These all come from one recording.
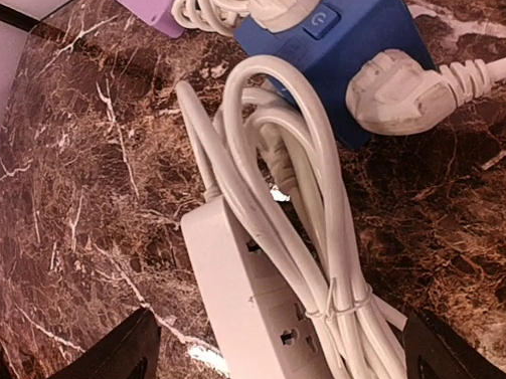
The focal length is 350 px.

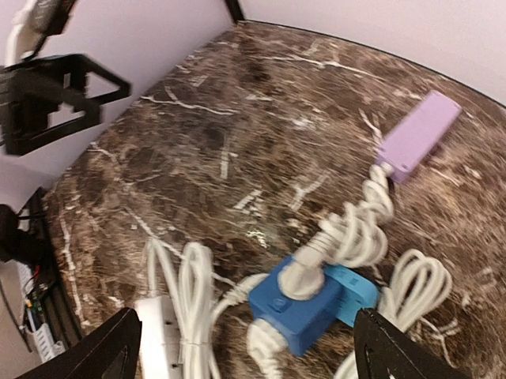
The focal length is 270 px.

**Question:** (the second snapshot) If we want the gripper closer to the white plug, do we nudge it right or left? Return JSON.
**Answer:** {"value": "left"}

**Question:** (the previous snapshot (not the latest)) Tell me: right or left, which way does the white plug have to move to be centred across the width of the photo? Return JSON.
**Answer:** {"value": "left"}

